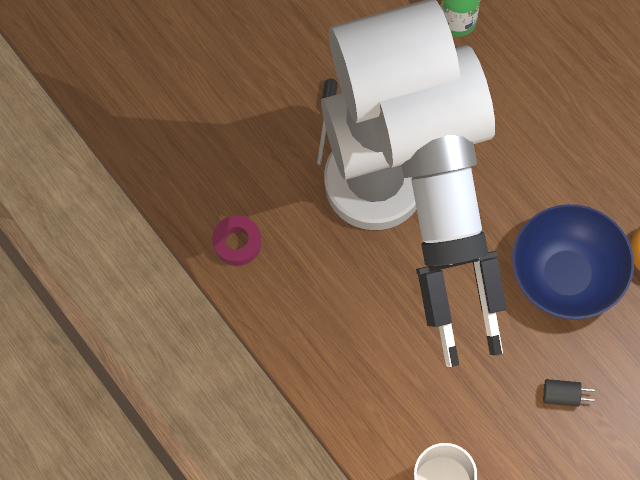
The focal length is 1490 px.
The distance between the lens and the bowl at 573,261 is 197 cm.
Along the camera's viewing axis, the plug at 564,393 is 188 cm out.
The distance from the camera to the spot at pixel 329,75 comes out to 207 cm.
